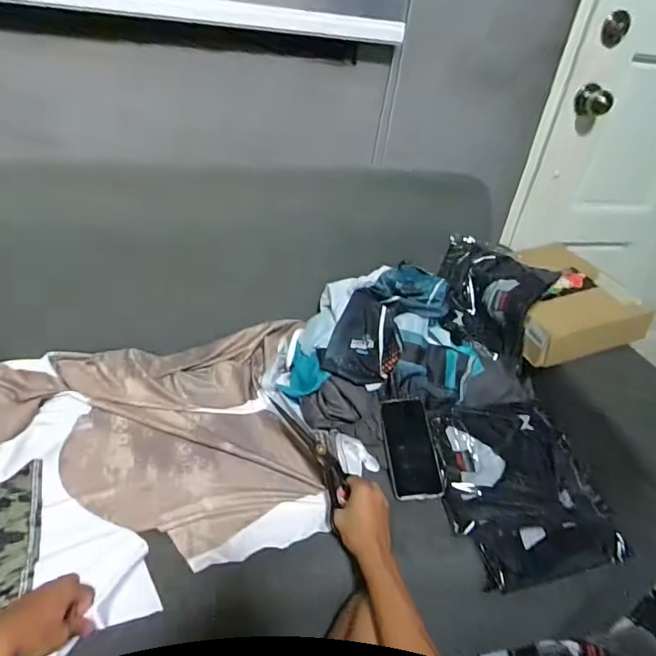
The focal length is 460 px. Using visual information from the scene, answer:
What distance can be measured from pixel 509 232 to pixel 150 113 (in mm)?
913

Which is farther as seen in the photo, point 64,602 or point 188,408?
point 188,408

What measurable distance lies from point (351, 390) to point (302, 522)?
22.7 cm

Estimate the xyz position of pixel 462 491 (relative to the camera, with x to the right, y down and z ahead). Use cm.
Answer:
(20.4, 24.8, 70.5)

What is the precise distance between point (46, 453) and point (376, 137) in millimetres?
866

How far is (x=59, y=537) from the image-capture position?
0.620 m

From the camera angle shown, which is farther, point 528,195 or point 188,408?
point 528,195

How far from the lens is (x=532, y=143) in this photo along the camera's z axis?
3.657ft

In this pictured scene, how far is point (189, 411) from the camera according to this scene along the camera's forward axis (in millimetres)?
830

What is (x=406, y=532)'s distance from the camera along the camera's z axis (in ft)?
2.320

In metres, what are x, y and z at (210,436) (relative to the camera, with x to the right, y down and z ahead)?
(-0.199, 0.184, 0.789)

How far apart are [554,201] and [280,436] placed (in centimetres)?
93.5

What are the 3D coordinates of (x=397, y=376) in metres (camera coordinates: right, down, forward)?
(0.121, 0.085, 0.813)

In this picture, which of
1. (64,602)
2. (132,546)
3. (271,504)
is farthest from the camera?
(271,504)

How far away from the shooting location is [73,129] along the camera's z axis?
0.903 m

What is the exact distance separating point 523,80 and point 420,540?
0.989 m

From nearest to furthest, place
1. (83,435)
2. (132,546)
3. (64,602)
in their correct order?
(64,602) < (132,546) < (83,435)

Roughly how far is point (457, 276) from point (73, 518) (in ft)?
2.596

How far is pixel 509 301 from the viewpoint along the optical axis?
0.846 m

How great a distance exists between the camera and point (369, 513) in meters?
0.626

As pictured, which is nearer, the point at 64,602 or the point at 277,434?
the point at 64,602

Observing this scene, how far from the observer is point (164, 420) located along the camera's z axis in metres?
0.806

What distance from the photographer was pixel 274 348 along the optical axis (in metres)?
0.922
